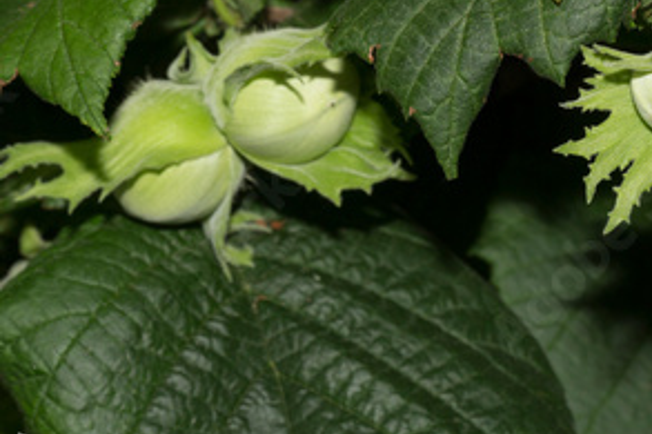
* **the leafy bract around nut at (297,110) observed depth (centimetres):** 27
